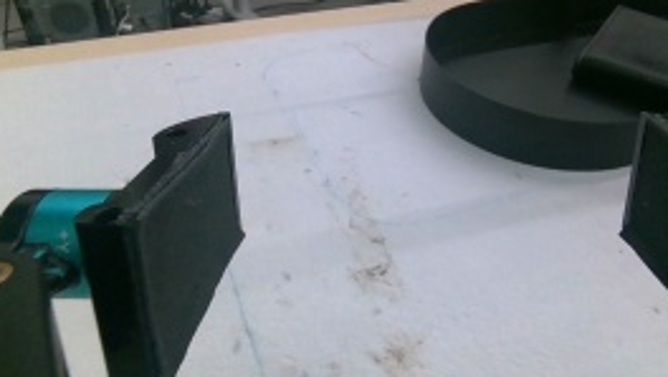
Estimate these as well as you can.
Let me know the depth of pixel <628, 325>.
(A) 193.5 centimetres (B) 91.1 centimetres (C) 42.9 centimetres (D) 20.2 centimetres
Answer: (D)
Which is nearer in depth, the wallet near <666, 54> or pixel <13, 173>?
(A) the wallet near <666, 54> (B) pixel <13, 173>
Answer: (B)
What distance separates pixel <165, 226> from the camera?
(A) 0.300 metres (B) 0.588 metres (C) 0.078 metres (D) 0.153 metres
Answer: (C)
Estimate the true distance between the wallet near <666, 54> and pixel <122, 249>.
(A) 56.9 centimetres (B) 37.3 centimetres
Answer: (B)
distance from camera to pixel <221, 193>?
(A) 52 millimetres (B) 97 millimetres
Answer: (B)
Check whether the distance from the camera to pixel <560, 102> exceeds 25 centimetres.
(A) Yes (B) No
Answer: (A)
